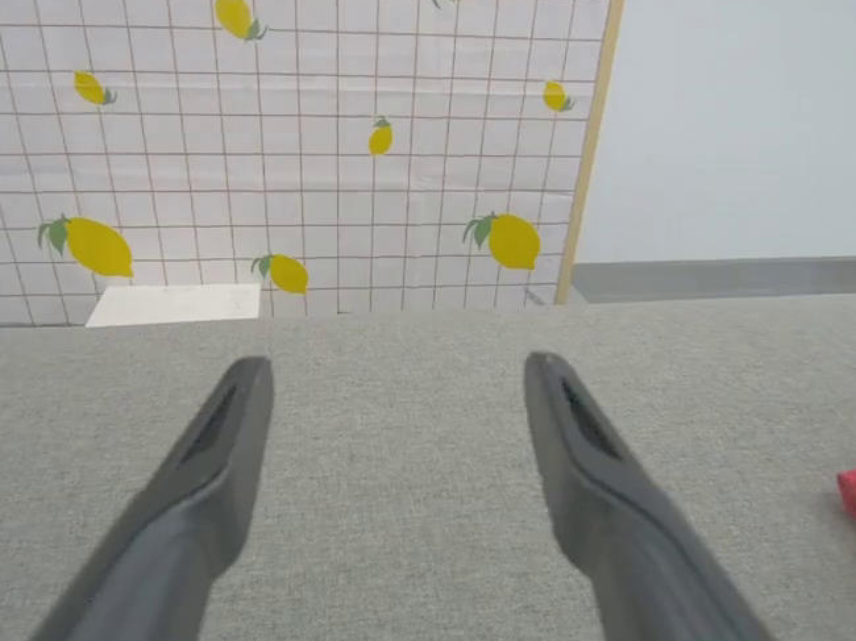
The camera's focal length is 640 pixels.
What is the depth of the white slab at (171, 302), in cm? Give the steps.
True size ≈ 21.9 cm
Edge pixels: (95, 307), (260, 298)
Apparent size = sqrt((260 - 95)^2 + (307 - 298)^2) = 165 px
Distance = focal length * true size / apparent size = 640 * 21.9 / 165 = 84.9 cm
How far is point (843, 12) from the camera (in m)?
0.998
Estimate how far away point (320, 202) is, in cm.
87.0
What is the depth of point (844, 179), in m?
1.157
